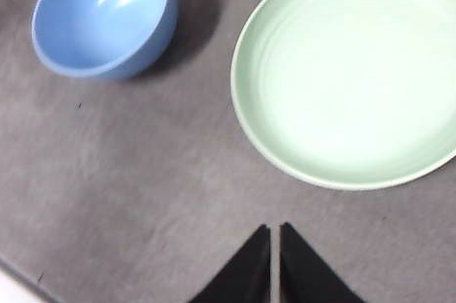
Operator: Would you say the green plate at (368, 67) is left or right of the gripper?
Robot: right
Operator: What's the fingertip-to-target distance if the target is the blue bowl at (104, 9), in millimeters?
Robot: 381 mm
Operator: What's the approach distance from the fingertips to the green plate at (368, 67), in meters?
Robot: 0.245 m
